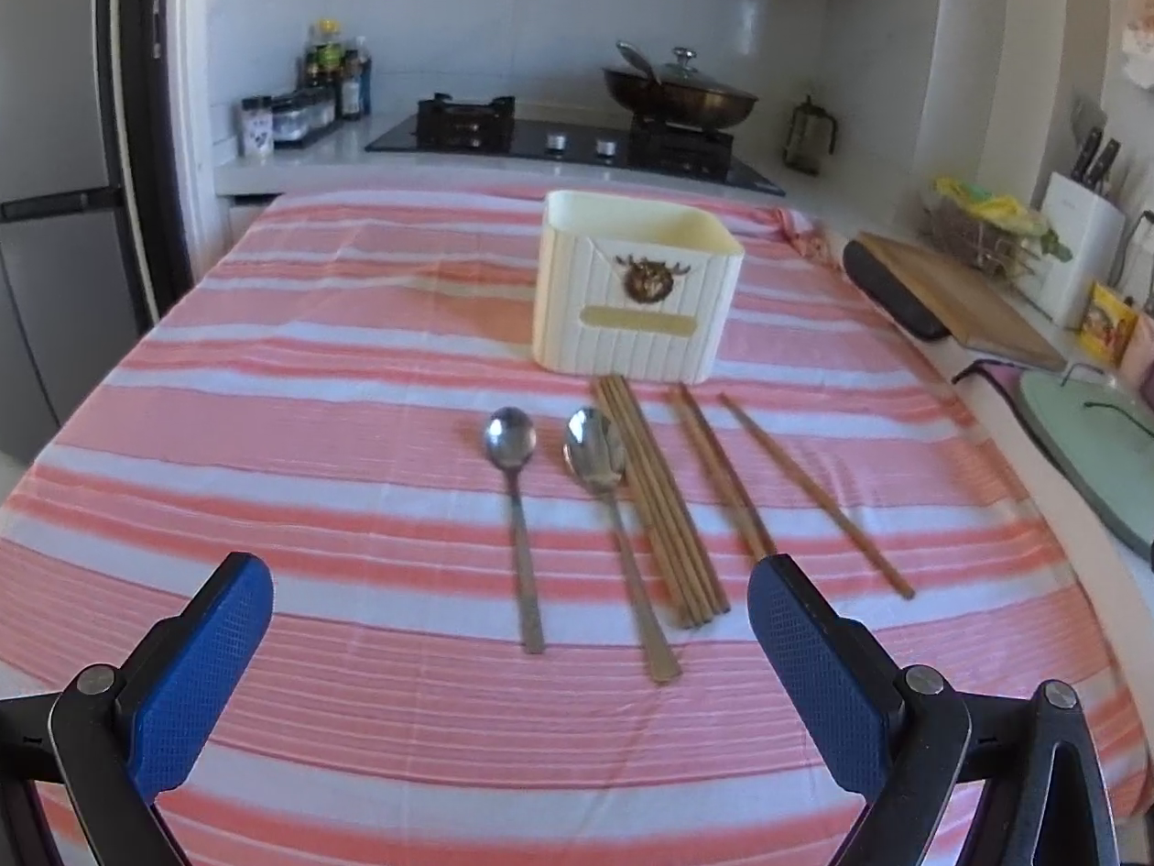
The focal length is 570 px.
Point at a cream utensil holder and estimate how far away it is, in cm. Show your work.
Location: (637, 279)
Edges: (537, 279), (731, 299)
Apparent span = √((731 − 537)² + (299 − 279)²) = 195 px
Actual span ≈ 15.6 cm
Depth = focal length × actual span / apparent span = 570 × 15.6 / 195 = 45.6 cm
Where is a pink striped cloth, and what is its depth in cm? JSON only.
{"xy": [627, 826], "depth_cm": 19.0}
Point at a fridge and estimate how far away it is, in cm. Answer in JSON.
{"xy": [37, 226], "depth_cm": 79.6}
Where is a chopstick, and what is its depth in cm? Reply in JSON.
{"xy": [789, 466], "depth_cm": 39.3}
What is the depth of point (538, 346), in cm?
47.3
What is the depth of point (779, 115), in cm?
120.0
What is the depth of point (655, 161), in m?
0.958
